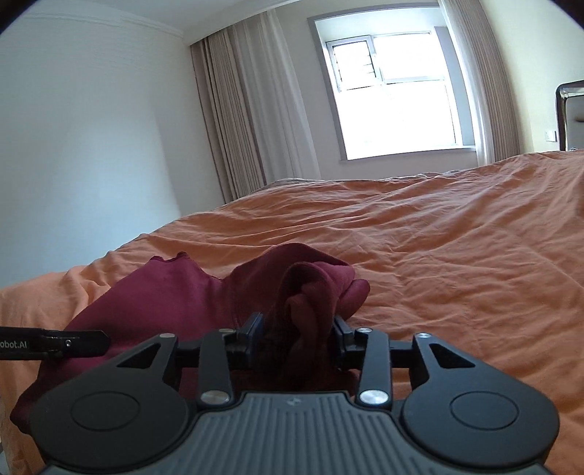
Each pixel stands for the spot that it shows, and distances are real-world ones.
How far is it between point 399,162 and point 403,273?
258.3 cm

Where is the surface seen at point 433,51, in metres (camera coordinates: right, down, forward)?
(1.670, -2.444, 2.234)

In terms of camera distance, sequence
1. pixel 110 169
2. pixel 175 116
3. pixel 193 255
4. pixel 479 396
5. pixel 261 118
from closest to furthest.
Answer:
pixel 479 396 → pixel 193 255 → pixel 110 169 → pixel 175 116 → pixel 261 118

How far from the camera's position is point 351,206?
23.01 inches

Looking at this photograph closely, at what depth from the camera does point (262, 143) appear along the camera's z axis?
2685mm

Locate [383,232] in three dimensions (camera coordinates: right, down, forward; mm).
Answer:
(141, -37, 412)

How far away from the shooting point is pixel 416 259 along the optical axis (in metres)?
0.323

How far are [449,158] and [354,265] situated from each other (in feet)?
8.876

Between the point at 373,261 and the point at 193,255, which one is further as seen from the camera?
the point at 193,255

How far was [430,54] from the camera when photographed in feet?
7.435

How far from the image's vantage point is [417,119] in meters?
2.577

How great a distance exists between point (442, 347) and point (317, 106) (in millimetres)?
2865

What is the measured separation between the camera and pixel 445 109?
2439 millimetres

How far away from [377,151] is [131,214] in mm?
2540

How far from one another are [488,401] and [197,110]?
10.509 feet

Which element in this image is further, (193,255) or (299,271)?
(193,255)

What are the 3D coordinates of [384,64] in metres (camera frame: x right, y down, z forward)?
(1.073, -2.266, 2.507)

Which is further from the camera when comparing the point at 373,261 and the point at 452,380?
the point at 373,261

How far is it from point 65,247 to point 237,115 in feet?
7.073

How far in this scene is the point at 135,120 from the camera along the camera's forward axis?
69.80 inches

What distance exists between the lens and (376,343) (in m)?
0.087

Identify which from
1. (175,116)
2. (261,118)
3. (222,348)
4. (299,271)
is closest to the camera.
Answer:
(222,348)

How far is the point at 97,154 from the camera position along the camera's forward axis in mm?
1455
